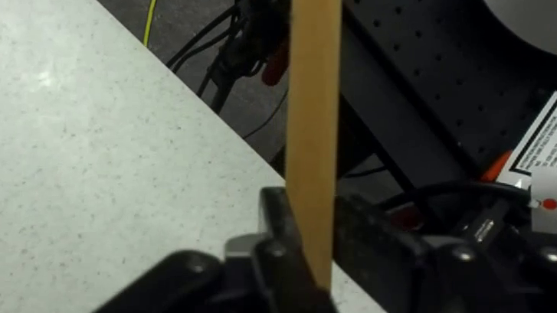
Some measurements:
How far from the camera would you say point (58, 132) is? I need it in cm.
Around 30.1 centimetres.
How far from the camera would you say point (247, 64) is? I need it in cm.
Around 50.5 centimetres.
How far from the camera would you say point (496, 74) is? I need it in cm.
Around 47.9 centimetres.
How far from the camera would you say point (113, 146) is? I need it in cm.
Around 30.8 centimetres.
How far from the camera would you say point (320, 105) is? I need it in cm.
Around 16.1 centimetres.
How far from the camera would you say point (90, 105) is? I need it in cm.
Around 31.2 centimetres.
